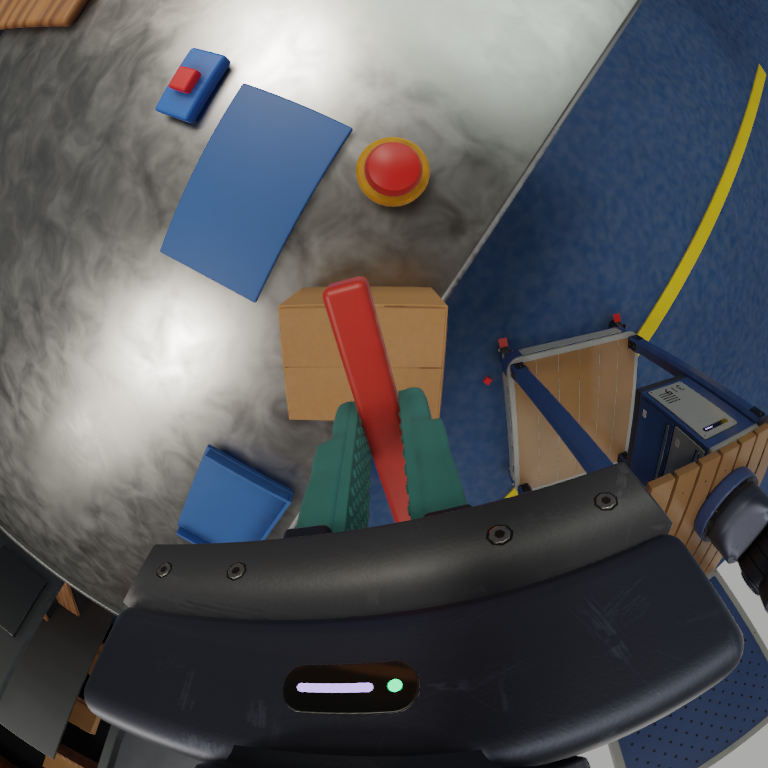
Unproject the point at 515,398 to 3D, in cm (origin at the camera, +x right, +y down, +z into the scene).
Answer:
(45.6, 5.0, 116.8)

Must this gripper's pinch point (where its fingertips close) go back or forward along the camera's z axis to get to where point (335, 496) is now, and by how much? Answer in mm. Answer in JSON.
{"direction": "back", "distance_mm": 58}

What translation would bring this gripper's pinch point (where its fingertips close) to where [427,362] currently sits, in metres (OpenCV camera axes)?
(0.034, -0.030, 0.123)

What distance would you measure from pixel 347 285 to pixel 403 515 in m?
0.105

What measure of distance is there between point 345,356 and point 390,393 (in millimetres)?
22

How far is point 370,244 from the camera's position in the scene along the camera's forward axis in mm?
323

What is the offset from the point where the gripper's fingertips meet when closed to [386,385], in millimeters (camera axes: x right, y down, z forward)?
(1, -13, -23)

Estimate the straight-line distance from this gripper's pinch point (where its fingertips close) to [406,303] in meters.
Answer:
0.133

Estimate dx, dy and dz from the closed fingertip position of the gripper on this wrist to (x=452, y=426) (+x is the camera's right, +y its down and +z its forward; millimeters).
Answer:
(275, 158, 1244)

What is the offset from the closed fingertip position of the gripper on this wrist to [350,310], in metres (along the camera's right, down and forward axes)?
(-0.011, -0.038, -0.035)

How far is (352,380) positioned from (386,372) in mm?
13

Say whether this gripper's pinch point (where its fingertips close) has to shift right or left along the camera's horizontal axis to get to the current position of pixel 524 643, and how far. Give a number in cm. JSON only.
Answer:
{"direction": "right", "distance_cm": 1.8}

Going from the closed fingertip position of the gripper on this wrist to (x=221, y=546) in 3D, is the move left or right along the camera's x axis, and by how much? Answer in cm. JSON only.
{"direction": "left", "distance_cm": 3.6}

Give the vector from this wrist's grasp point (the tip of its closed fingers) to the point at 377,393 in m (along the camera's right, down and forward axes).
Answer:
(-0.003, -0.010, -0.022)

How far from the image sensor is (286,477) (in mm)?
437

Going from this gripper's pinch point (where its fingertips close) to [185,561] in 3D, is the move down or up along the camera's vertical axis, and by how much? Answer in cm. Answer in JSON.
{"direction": "down", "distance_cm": 2.6}

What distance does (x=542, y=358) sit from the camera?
1106 mm

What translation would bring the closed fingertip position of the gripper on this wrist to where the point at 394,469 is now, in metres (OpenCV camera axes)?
(0.004, 0.023, -0.007)

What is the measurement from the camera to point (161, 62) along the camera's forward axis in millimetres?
219

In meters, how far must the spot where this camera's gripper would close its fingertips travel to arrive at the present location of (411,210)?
0.239
